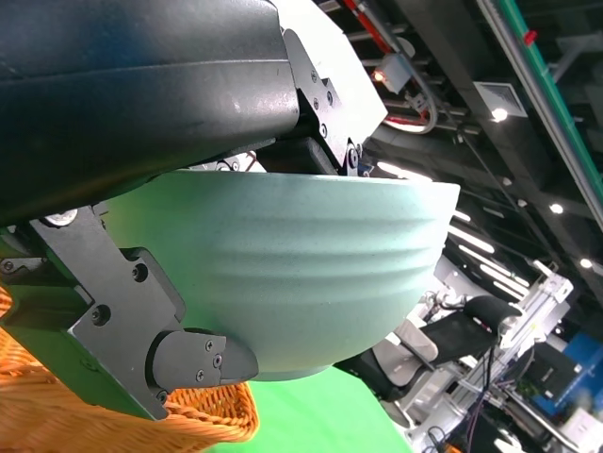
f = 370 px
farther from lens, the surface at (511, 104) or the surface at (587, 72): the surface at (511, 104)
the surface at (411, 120) distance from viewpoint: 18.9 ft
farther item, the surface at (452, 76) vs the surface at (400, 367): the surface at (452, 76)
